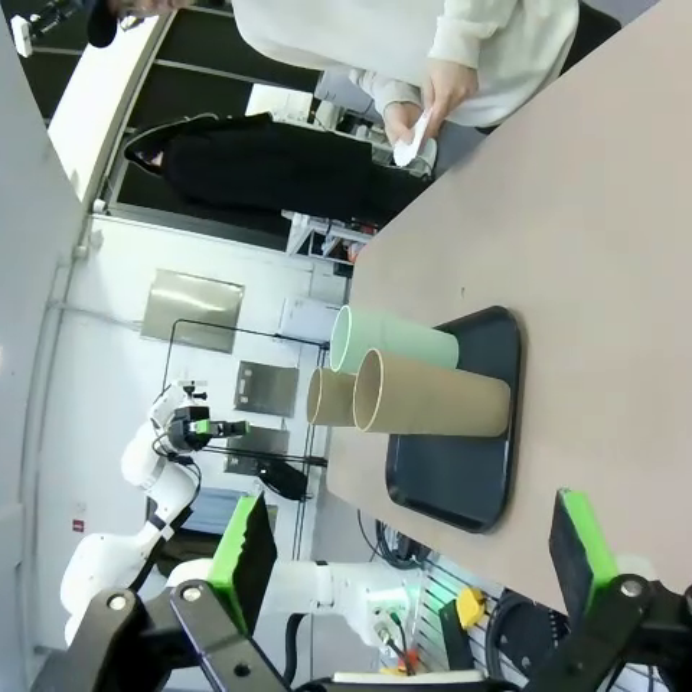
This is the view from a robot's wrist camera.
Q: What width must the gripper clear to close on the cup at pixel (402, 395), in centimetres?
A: 6.7cm
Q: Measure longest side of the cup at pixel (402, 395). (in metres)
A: 0.167m
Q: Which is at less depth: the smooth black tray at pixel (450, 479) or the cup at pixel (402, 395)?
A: the cup
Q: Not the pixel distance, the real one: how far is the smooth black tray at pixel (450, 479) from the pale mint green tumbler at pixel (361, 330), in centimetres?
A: 22.2cm
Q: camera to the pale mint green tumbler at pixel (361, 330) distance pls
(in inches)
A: 24.6in
